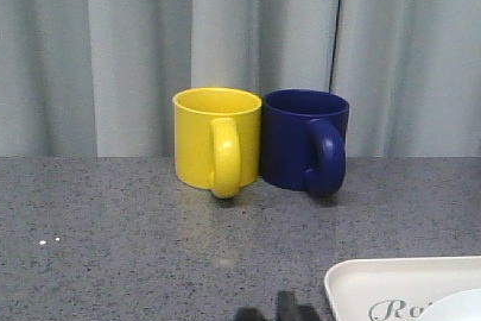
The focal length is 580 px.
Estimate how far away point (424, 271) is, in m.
0.461
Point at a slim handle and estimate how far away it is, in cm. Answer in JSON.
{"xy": [323, 178], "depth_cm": 55.0}
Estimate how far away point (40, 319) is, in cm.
39.2
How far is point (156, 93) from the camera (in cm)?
63.6
